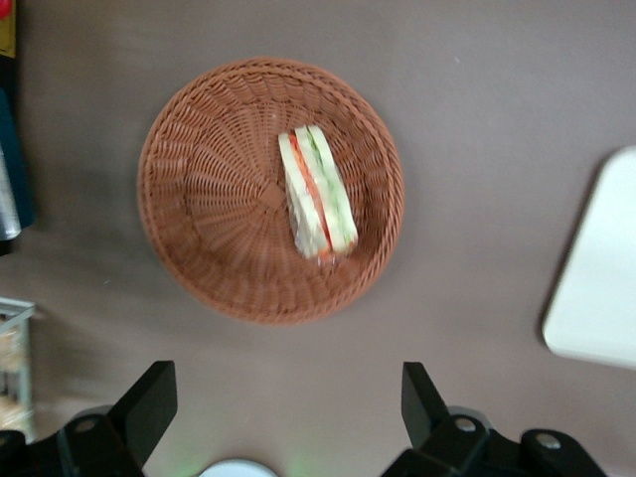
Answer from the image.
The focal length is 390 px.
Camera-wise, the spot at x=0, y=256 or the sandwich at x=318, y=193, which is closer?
sandwich at x=318, y=193
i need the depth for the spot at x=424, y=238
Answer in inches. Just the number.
18.9
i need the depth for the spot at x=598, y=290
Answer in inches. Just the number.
19.2
